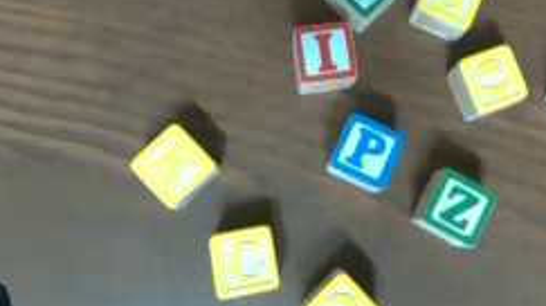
Input: Exchanging the yellow block at (171, 165) with the blue block at (371, 145), does the blue block at (371, 145) travel toward the image's left or right side?
Output: left
Input: Sweeping sideways from the photo's centre, which direction gets you to the edge without ever passing the yellow block at (171, 165), left or right?
Output: right
